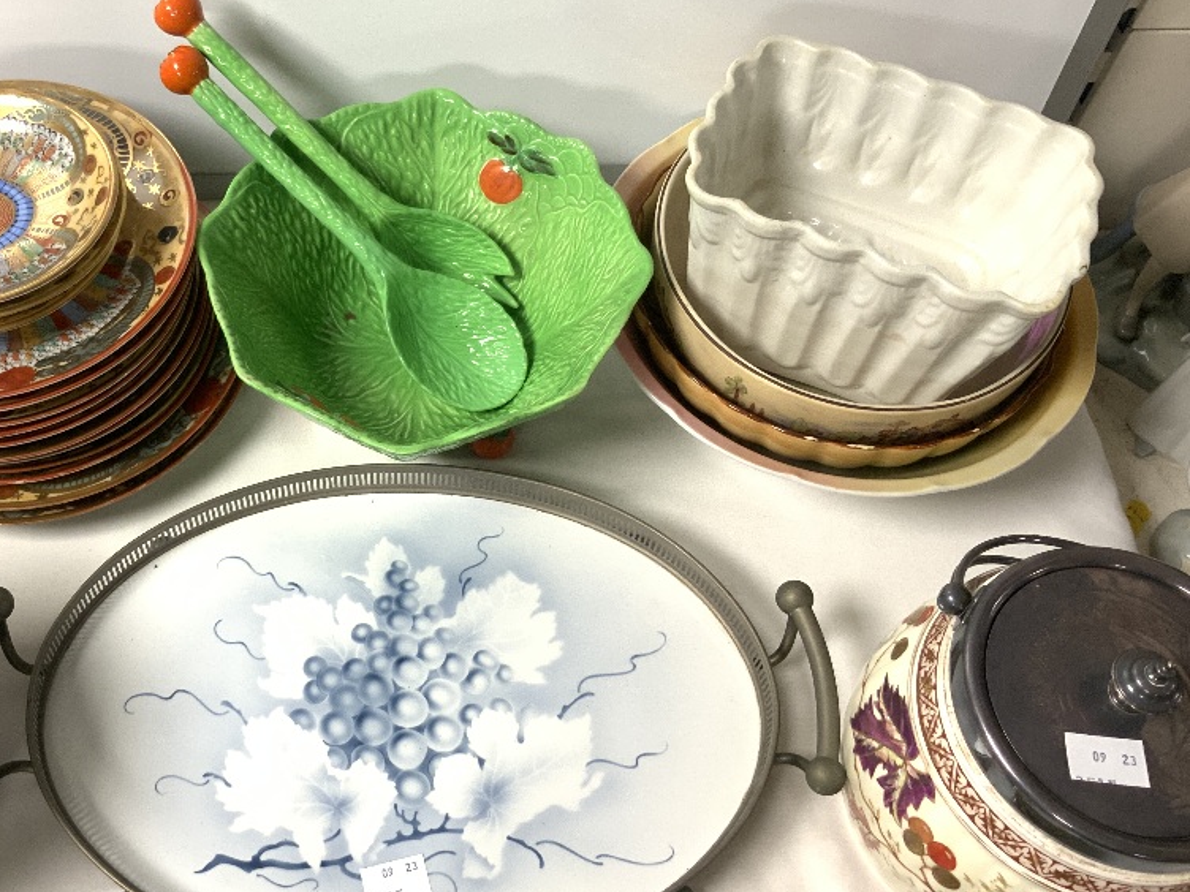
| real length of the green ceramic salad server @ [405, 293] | 26.5 cm |
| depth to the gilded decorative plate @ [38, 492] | 83.7 cm |
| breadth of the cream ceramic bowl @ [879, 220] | 21.4 cm |
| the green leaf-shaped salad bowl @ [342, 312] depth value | 90.9 cm |
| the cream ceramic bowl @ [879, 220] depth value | 88.5 cm |
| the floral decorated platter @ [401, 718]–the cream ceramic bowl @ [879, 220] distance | 38.7 cm |
